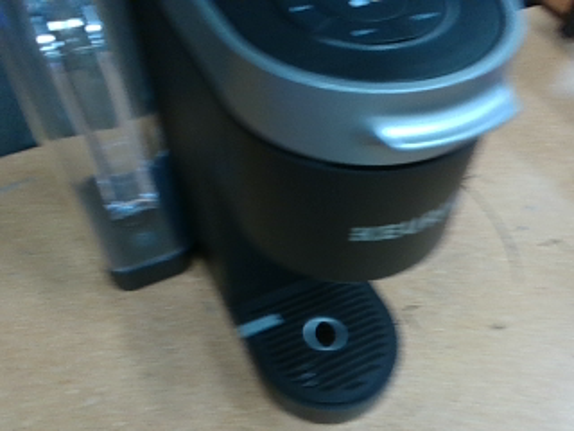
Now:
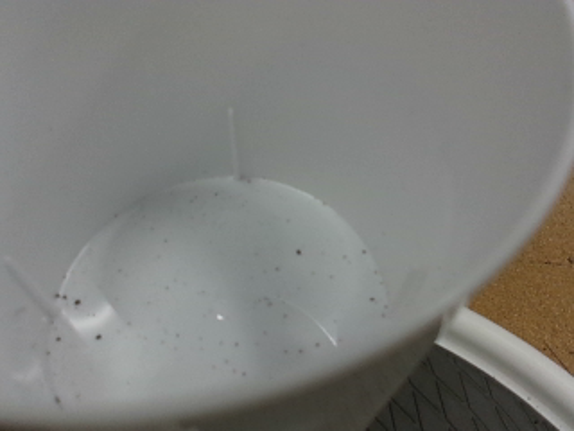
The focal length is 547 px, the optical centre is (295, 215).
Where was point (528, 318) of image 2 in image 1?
out of view
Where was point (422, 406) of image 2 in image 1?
out of view
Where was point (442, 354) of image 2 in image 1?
out of view
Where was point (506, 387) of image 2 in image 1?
out of view
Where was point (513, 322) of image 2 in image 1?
out of view
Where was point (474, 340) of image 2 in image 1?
out of view
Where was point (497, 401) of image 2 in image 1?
out of view
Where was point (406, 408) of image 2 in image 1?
out of view
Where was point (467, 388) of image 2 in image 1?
out of view
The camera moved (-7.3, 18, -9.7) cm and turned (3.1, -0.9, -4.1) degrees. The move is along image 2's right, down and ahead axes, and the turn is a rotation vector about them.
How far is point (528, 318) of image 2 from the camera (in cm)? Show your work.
Match in image 1: out of view, so can't triangulate
Depth by eye ~ 43.4 cm
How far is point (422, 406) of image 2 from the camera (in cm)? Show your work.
Match in image 1: out of view, so can't triangulate
Depth by eye ~ 19.7 cm
